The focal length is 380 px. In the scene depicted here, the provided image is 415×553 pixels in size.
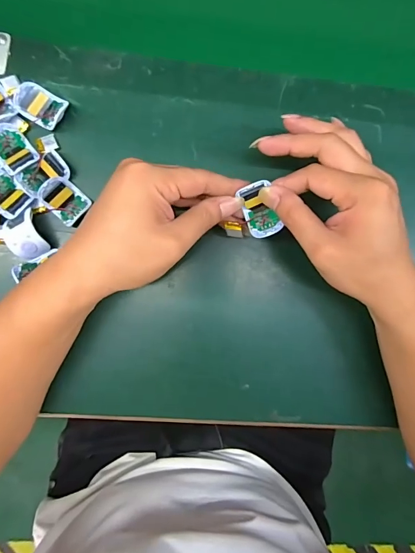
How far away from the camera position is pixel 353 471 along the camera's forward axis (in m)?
1.210

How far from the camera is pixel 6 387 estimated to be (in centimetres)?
27.3

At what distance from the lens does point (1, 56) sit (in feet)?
1.089

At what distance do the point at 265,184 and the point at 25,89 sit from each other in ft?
0.746

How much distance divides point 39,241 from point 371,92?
342mm

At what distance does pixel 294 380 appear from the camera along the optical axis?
363mm

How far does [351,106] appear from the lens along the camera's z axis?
34.7 cm

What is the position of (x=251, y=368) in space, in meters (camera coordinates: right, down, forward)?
(0.044, 0.084, 0.366)

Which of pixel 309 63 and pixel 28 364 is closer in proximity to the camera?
pixel 28 364

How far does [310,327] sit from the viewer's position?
357mm

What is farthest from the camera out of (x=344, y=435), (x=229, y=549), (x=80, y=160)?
(x=344, y=435)

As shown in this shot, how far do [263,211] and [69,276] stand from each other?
15.1 cm

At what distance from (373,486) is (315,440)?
0.888m

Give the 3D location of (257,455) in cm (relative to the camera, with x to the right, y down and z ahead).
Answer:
(6.2, 20.7, 46.6)

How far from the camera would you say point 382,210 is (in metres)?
0.243

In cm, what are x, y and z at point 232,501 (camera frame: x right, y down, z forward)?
(2.7, 20.8, 37.9)

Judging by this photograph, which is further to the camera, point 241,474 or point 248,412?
point 241,474

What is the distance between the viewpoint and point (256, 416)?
365 mm

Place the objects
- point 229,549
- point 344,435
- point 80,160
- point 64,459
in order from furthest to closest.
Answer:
point 344,435 → point 64,459 → point 80,160 → point 229,549

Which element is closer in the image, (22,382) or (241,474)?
(22,382)

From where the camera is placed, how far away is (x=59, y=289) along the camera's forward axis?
26.0 centimetres

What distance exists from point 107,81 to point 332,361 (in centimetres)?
33.5

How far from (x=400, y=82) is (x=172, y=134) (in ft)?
2.321
